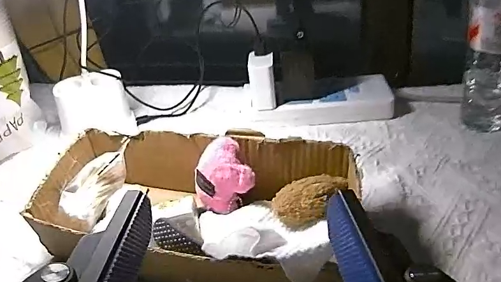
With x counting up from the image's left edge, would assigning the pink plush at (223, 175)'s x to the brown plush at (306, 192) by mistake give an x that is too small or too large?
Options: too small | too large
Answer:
too small
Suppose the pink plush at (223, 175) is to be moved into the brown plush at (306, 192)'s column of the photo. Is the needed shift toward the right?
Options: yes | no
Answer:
yes
